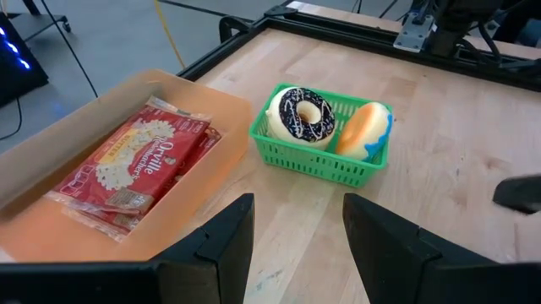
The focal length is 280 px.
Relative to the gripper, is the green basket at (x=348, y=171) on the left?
no
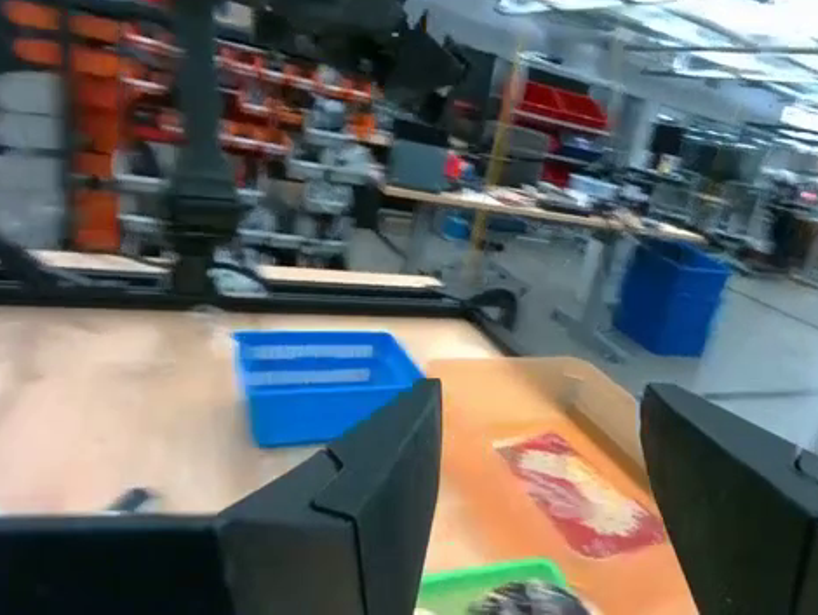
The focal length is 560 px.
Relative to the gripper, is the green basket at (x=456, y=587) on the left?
yes
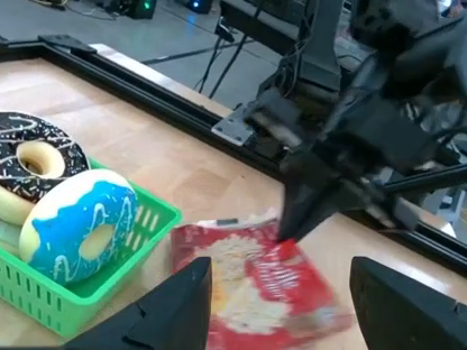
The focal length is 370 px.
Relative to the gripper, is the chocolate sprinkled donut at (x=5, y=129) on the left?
yes
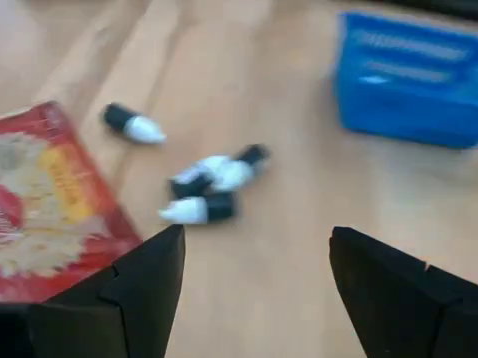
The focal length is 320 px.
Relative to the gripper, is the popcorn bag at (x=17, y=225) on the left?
yes
